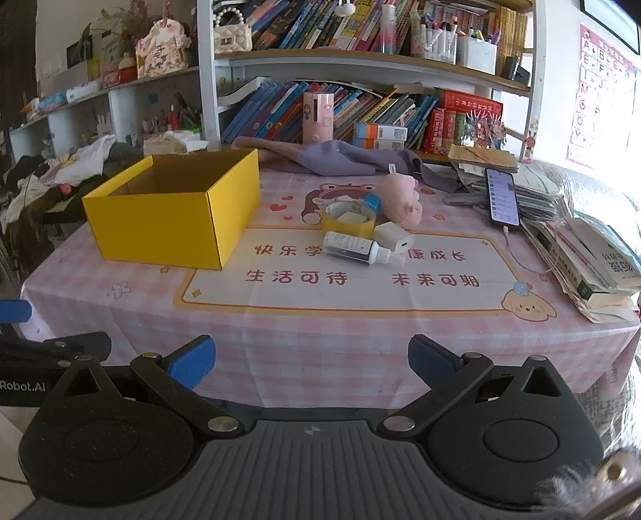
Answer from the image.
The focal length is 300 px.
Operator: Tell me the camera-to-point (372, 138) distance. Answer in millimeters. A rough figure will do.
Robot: Approximately 760 millimetres.
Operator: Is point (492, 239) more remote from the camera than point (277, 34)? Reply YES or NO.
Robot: NO.
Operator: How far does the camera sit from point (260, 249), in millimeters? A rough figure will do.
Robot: Approximately 450 millimetres.
